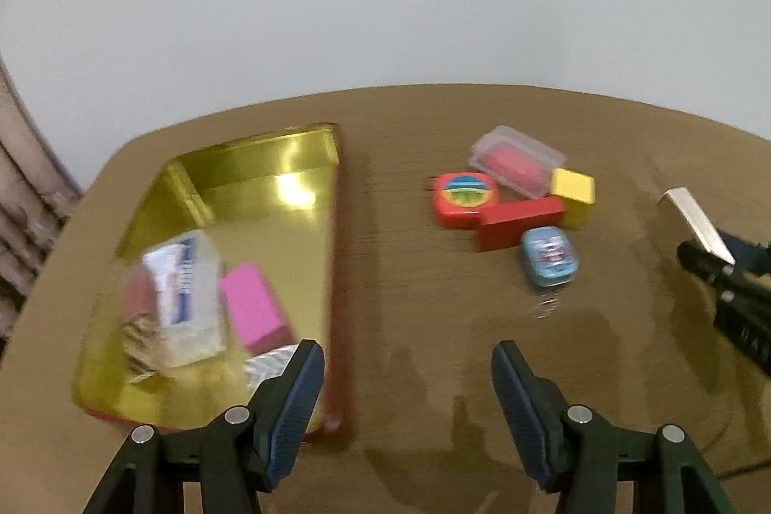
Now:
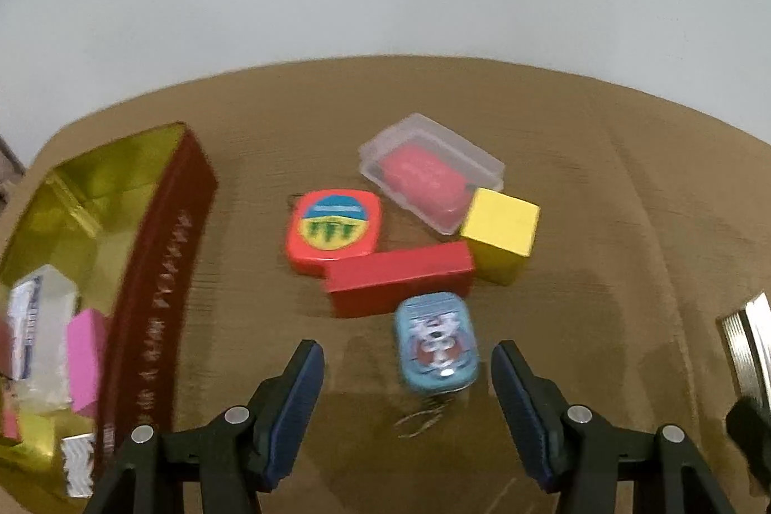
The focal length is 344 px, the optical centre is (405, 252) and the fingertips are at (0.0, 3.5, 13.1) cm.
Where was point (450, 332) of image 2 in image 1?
[559, 245]
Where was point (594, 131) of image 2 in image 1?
[618, 131]
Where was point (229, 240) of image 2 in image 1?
[377, 210]
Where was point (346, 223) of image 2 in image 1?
[476, 192]
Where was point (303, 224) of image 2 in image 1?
[445, 193]
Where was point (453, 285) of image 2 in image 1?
[553, 222]
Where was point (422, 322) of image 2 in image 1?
[539, 241]
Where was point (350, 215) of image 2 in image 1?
[477, 187]
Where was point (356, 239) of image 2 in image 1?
[486, 200]
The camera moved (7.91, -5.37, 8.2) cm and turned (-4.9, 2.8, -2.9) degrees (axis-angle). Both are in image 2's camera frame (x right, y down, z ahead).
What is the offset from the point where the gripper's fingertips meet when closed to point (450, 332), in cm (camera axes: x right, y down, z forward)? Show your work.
Match in image 1: (559, 245)
Lens distortion: small
Corrected for the turn = (559, 245) rotated by (4.9, -2.8, 2.9) degrees = (541, 223)
Disparity in y = 223 - 332 = -109 px
Pixels from centre = 223 - 252 = -29 px
Depth = (focal length * move down - pixels from centre * move ahead) / disparity = (344 * (-5.37) - (-29) * 8.2) / (-109) = (-1847.28 - (-237.8)) / (-109) = -1609.48 / (-109) = 14.8 cm
Right of the camera = (x - centre x) * depth / focal length = (450 - 405) * 14.8 / 344 = 1.9 cm
Down from the camera = (y - centre y) * depth / focal length = (332 - 252) * 14.8 / 344 = 3.4 cm
From the fingertips = (right, down, depth) - fingertips = (1.9, 3.4, 14.8) - (0.0, 3.5, 13.1) = (1.9, -0.1, 1.7) cm
If I closed now, would that point be between the fingertips? no
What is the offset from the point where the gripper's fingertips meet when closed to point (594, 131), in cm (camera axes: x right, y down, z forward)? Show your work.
Match in image 1: (618, 131)
Lens distortion: too large to triangulate
Estimated depth ≈ 26.6 cm
Right of the camera ≈ 17.3 cm
Down from the camera ≈ -11.2 cm
From the fingertips = (right, down, depth) - fingertips = (17.3, -11.2, 26.6) - (0.0, 3.5, 13.1) = (17.3, -14.7, 13.5) cm
If I closed now, would that point be between the fingertips? no
